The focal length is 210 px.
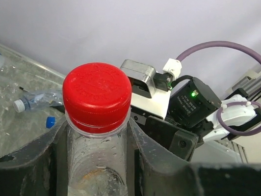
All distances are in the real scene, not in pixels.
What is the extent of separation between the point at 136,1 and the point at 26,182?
1.892ft

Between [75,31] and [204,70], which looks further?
[204,70]

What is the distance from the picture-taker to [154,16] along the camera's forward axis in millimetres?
583

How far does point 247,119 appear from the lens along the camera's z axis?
50.8cm

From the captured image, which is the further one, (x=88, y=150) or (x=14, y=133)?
(x=14, y=133)

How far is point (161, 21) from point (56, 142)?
1.844ft

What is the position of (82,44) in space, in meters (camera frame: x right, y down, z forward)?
(-0.155, -0.170, 0.660)

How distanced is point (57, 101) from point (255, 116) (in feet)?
1.645

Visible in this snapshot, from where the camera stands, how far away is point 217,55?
663 mm

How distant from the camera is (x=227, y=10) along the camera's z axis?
1.883 ft

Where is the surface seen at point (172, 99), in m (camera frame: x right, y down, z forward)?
(0.060, 0.002, 0.322)

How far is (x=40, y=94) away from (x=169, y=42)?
398 millimetres

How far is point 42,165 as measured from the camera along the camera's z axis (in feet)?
0.239

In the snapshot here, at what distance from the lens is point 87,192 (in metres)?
0.124

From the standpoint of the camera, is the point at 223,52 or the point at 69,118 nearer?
the point at 69,118

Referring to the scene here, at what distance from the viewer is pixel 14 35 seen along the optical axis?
2.165 feet

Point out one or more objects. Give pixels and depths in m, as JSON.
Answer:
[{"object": "red cap", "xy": [98, 96], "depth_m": 0.095}]

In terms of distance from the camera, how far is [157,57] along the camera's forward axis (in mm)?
667
